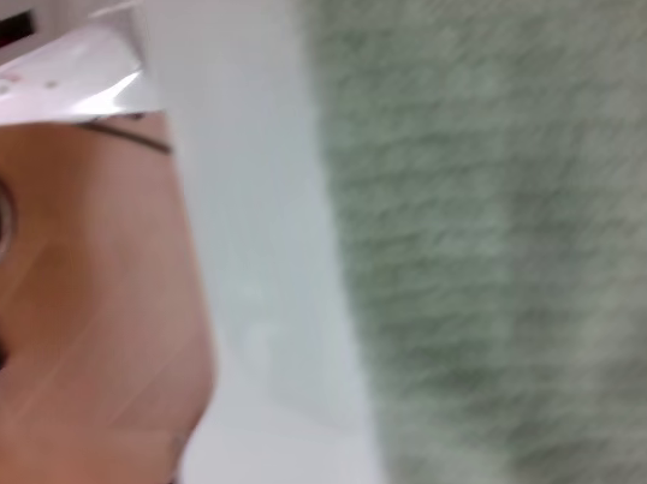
From where the camera is, is the spot at pixel 487,205 the more distant one compared to the spot at pixel 64,460? Write 1 for yes and 0 for no.
0
Estimate, in the real 3D scene, the distance from the spot at pixel 530,119 to the spot at pixel 498,141. Answer in inches. Reply in plain English.
The spot at pixel 498,141 lies at a distance from the spot at pixel 530,119 of about 0.4in.
Find the distance between the spot at pixel 487,205 and the spot at pixel 64,460. Answer in inches. Reply in plain English.
Going straight from the spot at pixel 487,205 to the spot at pixel 64,460 covers 52.1in.
